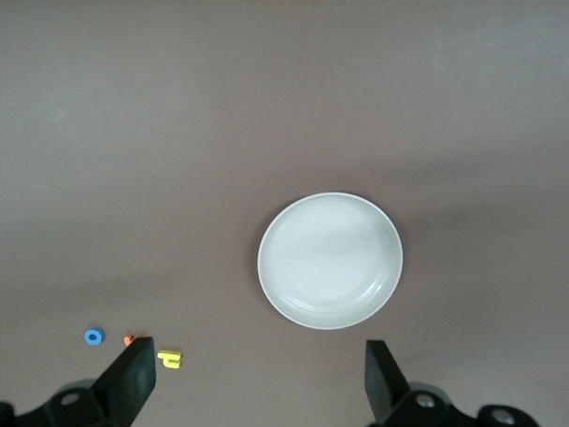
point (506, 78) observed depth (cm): 46
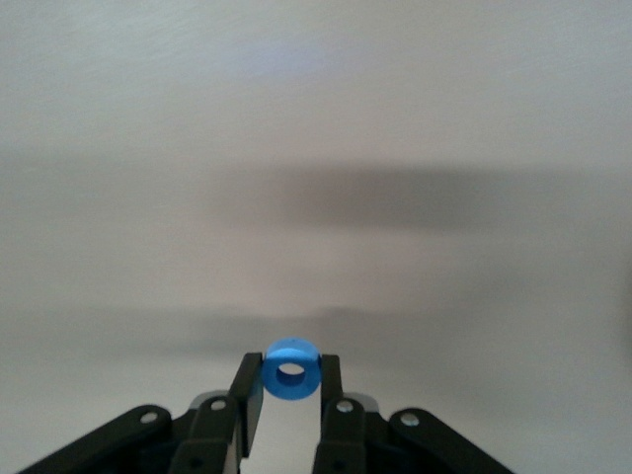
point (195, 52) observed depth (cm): 17
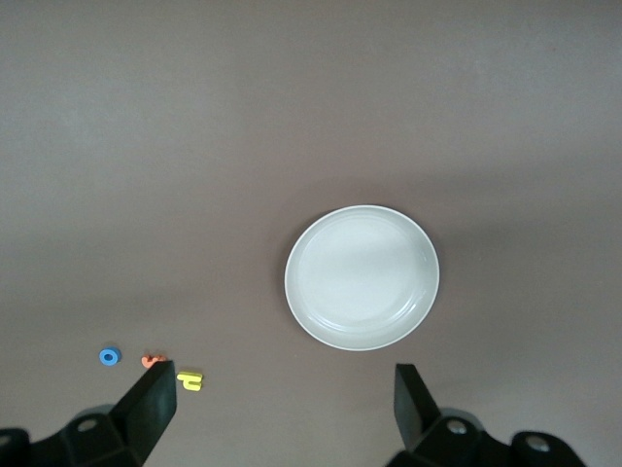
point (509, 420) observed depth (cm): 57
